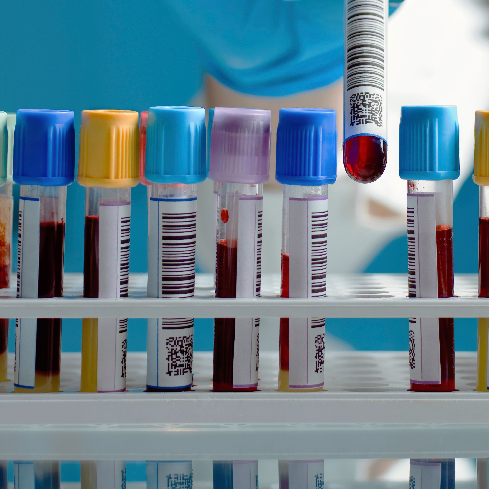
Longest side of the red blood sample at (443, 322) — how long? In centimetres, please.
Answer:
4
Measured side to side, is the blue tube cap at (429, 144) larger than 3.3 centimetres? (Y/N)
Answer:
N.
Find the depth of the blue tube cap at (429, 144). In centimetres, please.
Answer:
27
